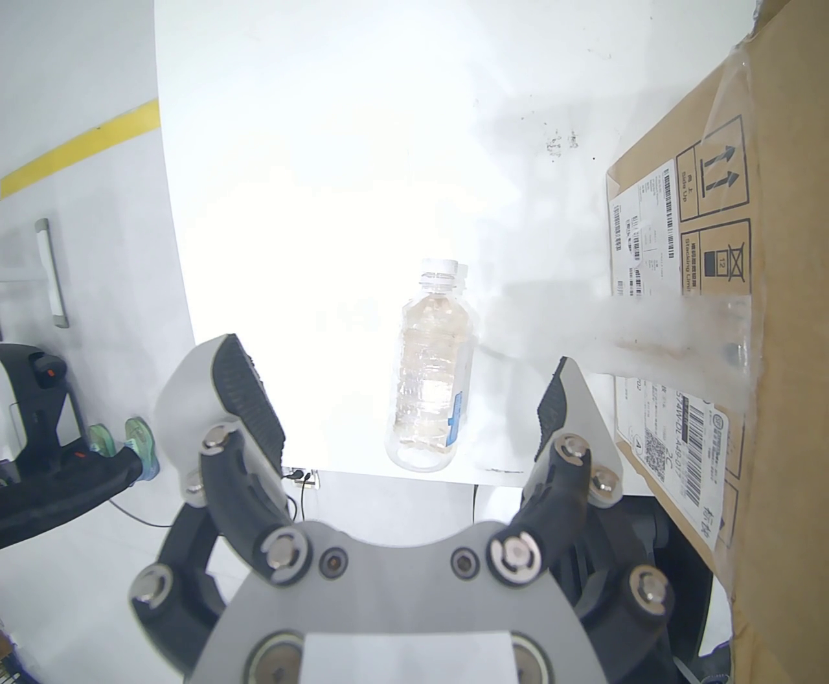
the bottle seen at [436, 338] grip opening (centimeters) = 6.6
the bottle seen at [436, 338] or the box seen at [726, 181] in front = box
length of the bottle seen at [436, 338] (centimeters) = 18.1
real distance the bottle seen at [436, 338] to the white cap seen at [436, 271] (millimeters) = 56
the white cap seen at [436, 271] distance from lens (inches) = 9.6
